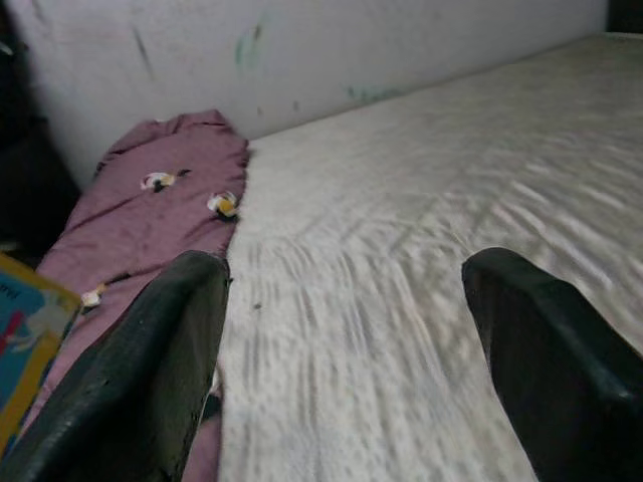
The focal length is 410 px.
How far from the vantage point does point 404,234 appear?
66.2 cm

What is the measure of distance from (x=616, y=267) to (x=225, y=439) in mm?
489

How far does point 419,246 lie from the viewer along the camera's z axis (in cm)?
62.3

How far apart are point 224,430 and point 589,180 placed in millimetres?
648

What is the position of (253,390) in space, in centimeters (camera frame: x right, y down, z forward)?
(-8.2, 18.0, 47.9)

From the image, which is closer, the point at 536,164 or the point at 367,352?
the point at 367,352

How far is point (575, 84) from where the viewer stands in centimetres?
101.9

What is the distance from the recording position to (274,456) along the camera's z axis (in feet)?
1.322

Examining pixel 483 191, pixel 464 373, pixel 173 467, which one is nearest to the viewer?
pixel 173 467

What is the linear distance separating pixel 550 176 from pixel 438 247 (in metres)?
0.258

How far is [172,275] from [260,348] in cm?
47.6

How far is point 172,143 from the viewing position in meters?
1.220

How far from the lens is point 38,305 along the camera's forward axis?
0.309 meters

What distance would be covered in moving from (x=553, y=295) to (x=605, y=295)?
47.2 centimetres

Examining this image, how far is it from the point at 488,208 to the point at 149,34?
3.596ft

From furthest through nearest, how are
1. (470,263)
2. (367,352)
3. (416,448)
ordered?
(367,352)
(416,448)
(470,263)

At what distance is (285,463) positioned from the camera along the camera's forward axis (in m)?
0.394

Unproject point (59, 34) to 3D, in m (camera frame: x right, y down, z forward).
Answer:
(-0.757, -0.581, 1.168)

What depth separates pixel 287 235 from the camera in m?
0.762

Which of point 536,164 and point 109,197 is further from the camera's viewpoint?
point 109,197

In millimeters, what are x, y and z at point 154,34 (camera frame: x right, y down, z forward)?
(-499, -597, 1198)

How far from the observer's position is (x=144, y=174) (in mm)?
1131

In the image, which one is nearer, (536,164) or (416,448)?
(416,448)
